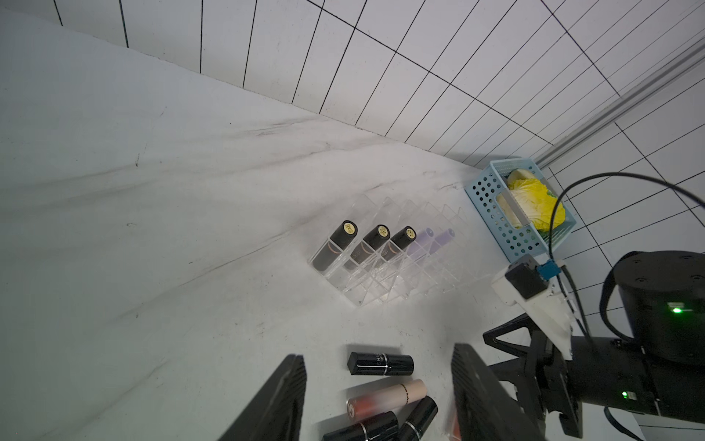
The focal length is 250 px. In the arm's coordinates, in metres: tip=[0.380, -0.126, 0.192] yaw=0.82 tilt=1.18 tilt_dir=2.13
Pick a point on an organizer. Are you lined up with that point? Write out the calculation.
Organizer: at (366, 293)
Where the gripper would land if lowered vertically: (261, 392)
Error right in the image ≈ 0.105 m
Error up in the image ≈ 0.102 m
Image right, in the arm's axes = (cos(yaw), sin(yaw)) = (cos(0.82), sin(0.82)) = (0.682, 0.731)
Image up, in the arm's axes = (-sin(yaw), cos(yaw)) = (-0.731, 0.682)
Move = error right × image right + error up × image up = 0.105 × (0.682, 0.731) + 0.102 × (-0.731, 0.682) = (-0.003, 0.146) m
Target = tip + move = (0.380, -0.126) + (-0.003, 0.146) = (0.377, 0.020) m
Length of the move = √((-0.003)² + 0.146²) = 0.146 m
Lined up (within 0.02 m)? 0.146 ≥ 0.02, so no
